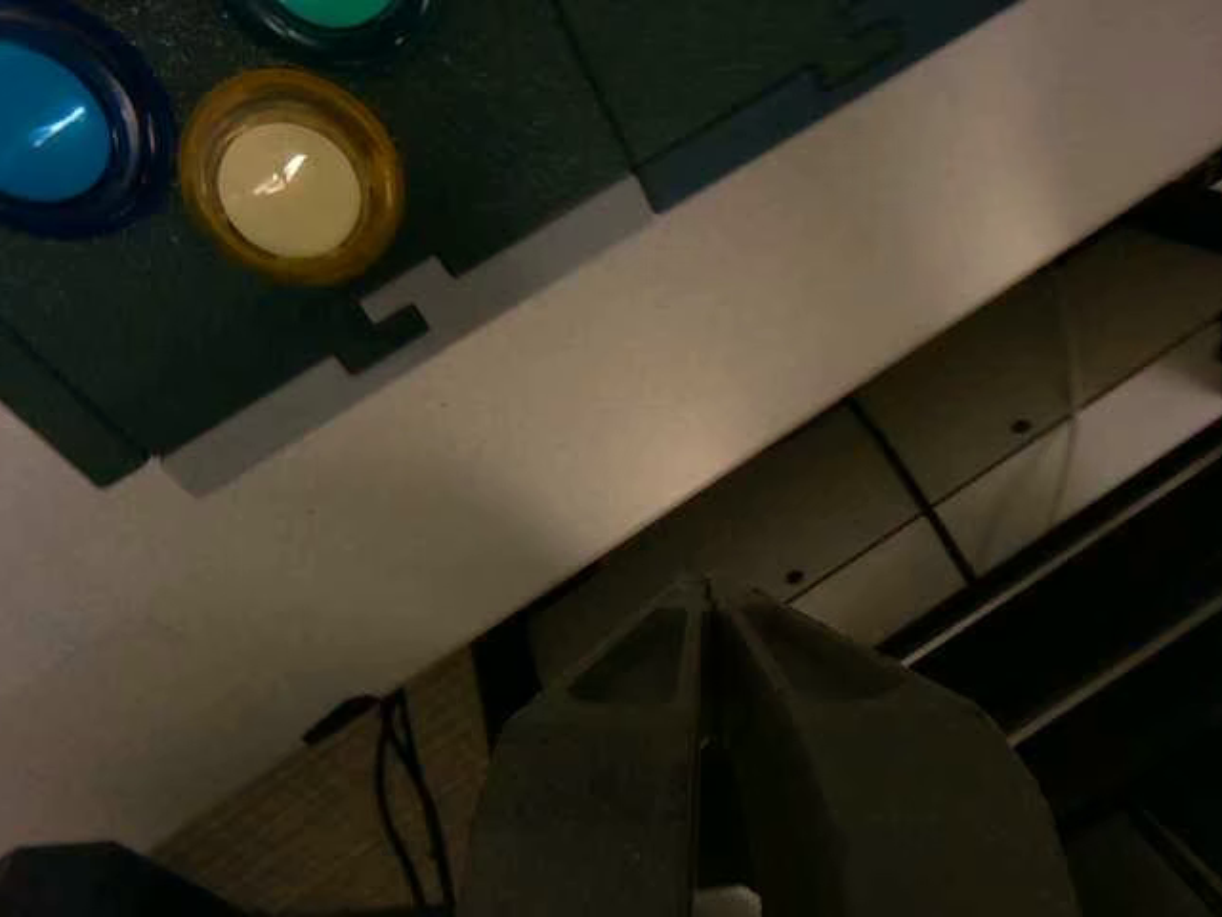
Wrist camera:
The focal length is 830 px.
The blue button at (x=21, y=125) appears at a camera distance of 0.112m.
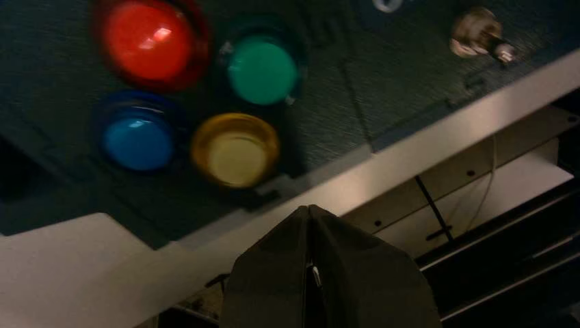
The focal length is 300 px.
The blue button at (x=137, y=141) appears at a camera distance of 0.099m.
